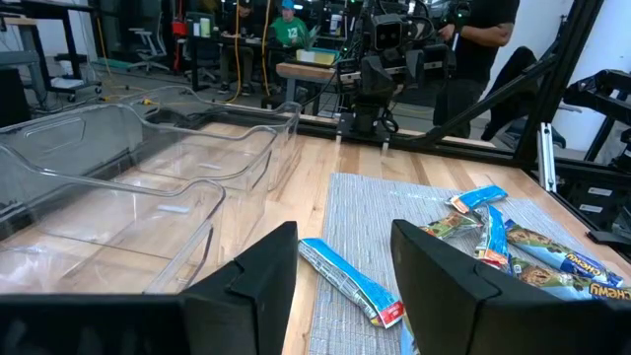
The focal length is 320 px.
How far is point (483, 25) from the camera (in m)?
2.052
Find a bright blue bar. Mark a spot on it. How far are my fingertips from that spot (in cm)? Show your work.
Where the fingertips would meet: pixel (347, 236), depth ≈ 11.0 cm
Bright blue bar: pixel (351, 281), depth ≈ 30.1 cm
Ahead = object depth - fingertip depth = 30.1 - 11.0 = 19.1 cm
Right of the fingertips ≈ 2.1 cm
Down from the fingertips ≈ 7.6 cm
Distance = sqrt(ahead^2 + right^2 + down^2) = sqrt(19.1^2 + 2.1^2 + 7.6^2) = 20.7 cm
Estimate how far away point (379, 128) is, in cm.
73.8
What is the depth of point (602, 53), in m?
2.620
